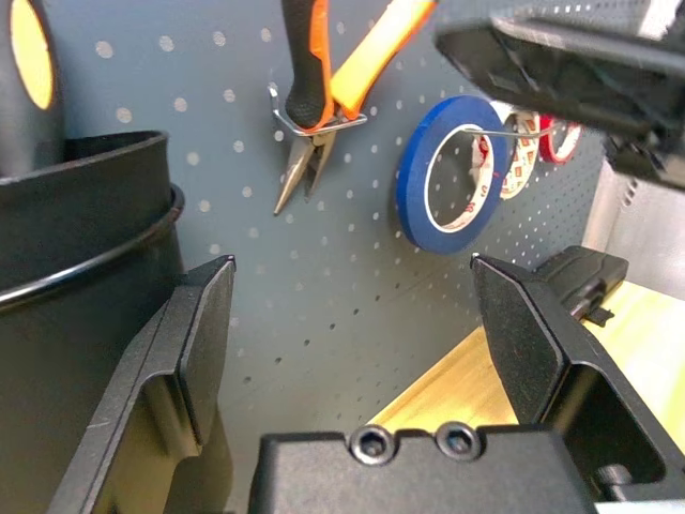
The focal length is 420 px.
> Say how far the spot at pixel (467, 17) is from the spot at pixel (554, 369).
A: 44 cm
B: 29 cm
C: 66 cm
B
> Say how far the spot at pixel (512, 281) is from the spot at pixel (306, 109).
A: 6 cm
B: 13 cm
C: 3 cm
B
> Say how far the spot at pixel (663, 410) is from the spot at pixel (103, 163).
A: 176 cm
B: 51 cm
C: 95 cm
D: 329 cm
B
> Please report the distance between the lens and the spot at pixel (310, 91).
A: 19 cm
B: 5 cm
C: 36 cm
D: 10 cm
A
> Camera distance of the spot at pixel (306, 109)?
A: 20 cm
B: 5 cm
C: 10 cm
A
> Which is the more faraway one, the spot at pixel (554, 369) or the spot at pixel (467, 17)?
A: the spot at pixel (467, 17)
B: the spot at pixel (554, 369)
A
> Determine whether the spot at pixel (663, 410) or the spot at pixel (512, 281) is closer to the camera.
A: the spot at pixel (663, 410)
B: the spot at pixel (512, 281)
B
